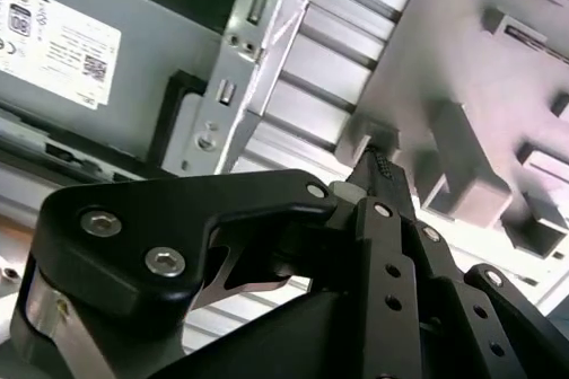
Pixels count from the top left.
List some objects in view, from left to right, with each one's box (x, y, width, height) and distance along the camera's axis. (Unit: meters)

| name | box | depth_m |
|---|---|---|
| gray plastic bracket | [334, 116, 67, 51] | 0.369 |
| gray plastic bracket | [414, 103, 99, 125] | 0.268 |
| gray plastic bracket | [482, 8, 66, 41] | 0.313 |

